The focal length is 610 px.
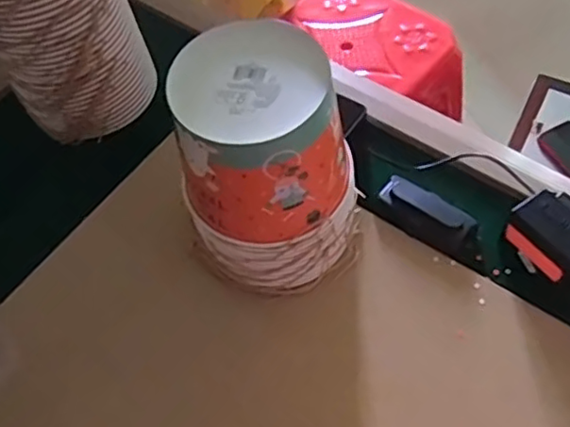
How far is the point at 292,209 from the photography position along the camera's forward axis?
0.52 metres

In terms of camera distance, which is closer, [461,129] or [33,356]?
[33,356]

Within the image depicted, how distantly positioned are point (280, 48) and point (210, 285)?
0.864ft

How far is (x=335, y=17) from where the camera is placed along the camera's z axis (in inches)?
41.96

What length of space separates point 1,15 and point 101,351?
34.4 cm

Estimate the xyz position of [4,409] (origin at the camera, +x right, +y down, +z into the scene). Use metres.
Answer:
(-0.262, 0.183, 0.572)

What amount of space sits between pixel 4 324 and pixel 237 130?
0.34 meters

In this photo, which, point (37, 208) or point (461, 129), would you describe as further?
point (37, 208)

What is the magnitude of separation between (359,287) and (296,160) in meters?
0.20

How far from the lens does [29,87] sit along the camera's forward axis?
0.69 metres

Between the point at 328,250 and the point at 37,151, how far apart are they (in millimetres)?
489

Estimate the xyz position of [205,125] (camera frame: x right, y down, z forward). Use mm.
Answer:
(-60, -66, 462)

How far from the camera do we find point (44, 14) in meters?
0.60

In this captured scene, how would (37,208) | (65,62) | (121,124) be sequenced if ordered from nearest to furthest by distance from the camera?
(65,62)
(121,124)
(37,208)

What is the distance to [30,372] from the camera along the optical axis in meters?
0.59

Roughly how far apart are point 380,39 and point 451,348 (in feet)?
1.99

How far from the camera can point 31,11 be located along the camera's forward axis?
0.59 meters

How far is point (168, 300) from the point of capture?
0.64 meters

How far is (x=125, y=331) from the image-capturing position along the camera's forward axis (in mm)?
626

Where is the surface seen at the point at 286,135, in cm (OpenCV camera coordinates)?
(0.1, -5.8, 45.6)

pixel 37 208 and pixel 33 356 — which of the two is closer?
pixel 33 356

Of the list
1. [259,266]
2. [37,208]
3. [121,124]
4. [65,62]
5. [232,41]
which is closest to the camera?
[232,41]

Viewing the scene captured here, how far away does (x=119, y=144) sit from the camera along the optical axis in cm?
89.7
